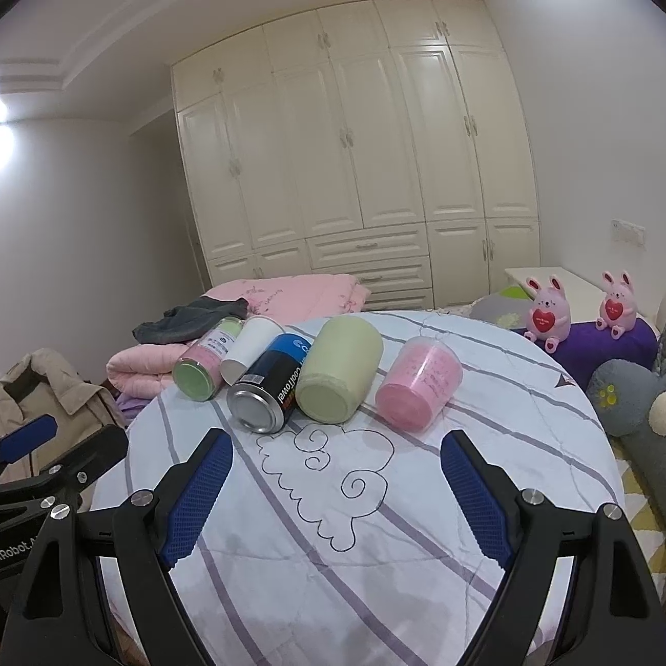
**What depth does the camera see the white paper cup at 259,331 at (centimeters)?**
~41.6 cm

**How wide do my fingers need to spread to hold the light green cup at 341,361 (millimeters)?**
~70 mm

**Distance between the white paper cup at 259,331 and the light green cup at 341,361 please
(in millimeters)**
~163 mm

